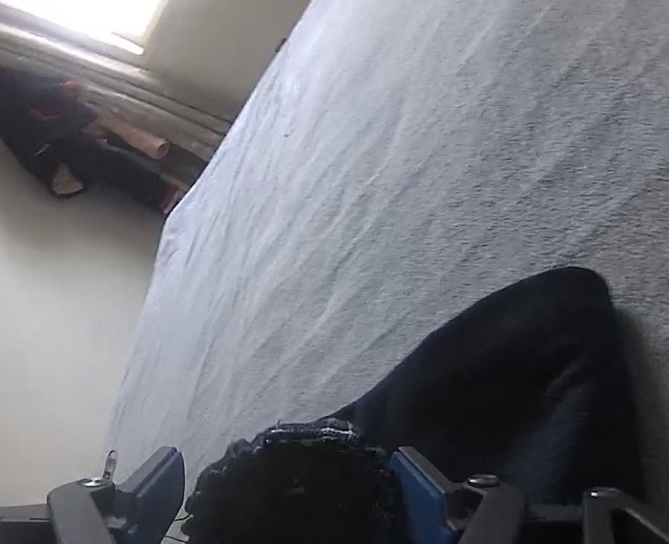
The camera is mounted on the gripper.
real distance the spot at (108,20) to the spot at (557,182):
2777 mm
the spot at (37,438) behind the spot at (205,331) (depth):
945 mm
depth at the spot at (548,518):
84 mm
direct distance the spot at (548,518)–the spot at (423,319):
236 mm
d_depth(the spot at (423,319), the spot at (585,125)):
65 mm
